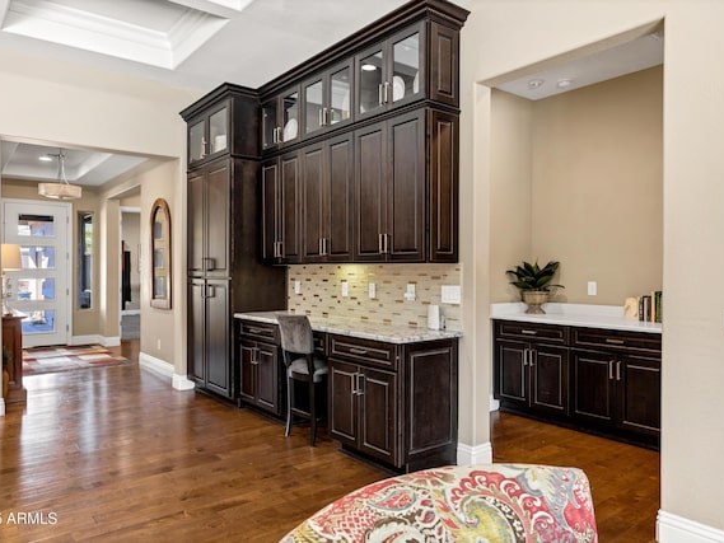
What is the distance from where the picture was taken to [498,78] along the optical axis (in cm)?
329

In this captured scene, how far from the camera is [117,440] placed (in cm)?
411

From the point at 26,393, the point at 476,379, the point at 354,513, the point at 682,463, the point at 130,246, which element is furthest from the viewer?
the point at 130,246

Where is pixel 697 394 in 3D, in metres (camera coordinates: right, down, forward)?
(1.49, 0.55, 2.40)

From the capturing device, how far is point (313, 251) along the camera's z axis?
4432mm

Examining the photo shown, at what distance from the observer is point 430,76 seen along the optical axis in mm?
3368

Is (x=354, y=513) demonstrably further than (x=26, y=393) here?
No

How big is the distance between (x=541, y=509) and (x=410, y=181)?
2.64 metres

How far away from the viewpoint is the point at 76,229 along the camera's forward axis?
942 cm

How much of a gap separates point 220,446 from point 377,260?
5.74ft

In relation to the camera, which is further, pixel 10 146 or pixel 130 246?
pixel 130 246

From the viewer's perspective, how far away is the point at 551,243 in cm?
512

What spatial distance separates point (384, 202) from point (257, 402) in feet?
7.18

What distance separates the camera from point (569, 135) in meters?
4.97

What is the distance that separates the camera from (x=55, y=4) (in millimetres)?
4375

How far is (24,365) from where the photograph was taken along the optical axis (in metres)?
7.27

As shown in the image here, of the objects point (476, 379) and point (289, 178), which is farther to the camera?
point (289, 178)

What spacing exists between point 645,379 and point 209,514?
3.01 metres

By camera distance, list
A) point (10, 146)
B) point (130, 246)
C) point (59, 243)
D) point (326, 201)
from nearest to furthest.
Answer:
point (326, 201), point (10, 146), point (59, 243), point (130, 246)

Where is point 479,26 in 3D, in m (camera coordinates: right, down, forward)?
(0.72, -1.52, 3.37)

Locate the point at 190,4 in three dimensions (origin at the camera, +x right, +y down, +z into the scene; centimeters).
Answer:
(-118, -184, 380)

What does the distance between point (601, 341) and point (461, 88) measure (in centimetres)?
214

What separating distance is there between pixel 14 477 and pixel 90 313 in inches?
264
